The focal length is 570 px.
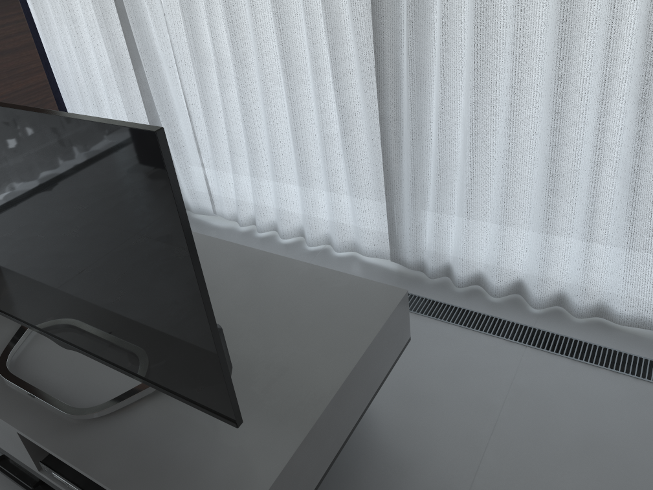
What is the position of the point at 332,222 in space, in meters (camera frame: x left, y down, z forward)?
(-0.03, -0.11, 2.70)

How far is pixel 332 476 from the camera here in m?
1.83

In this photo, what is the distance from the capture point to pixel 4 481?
6.43ft

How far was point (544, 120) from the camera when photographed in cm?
191

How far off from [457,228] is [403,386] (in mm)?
682

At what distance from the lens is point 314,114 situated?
8.12 feet

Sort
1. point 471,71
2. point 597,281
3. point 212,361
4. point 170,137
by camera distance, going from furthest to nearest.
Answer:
point 170,137 > point 597,281 > point 471,71 > point 212,361

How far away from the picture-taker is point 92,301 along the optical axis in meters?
1.35

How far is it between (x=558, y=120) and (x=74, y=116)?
1.49 metres

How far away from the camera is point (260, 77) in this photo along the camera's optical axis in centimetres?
246

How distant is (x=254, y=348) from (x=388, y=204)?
1.07 metres

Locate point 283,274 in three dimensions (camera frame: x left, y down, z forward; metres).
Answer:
(0.14, 0.10, 1.87)

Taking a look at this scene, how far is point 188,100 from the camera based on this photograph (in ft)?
9.16

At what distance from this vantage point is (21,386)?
1567mm

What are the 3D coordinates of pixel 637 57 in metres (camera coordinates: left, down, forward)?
(-0.93, -0.56, 1.65)

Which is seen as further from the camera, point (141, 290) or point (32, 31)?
point (32, 31)

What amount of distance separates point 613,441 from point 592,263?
0.61m

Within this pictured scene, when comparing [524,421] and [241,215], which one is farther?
[241,215]

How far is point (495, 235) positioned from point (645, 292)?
55 cm

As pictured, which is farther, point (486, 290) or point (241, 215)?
point (241, 215)

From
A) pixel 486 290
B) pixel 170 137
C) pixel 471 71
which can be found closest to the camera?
pixel 471 71

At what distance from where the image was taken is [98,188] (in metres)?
1.07

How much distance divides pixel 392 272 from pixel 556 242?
2.50ft
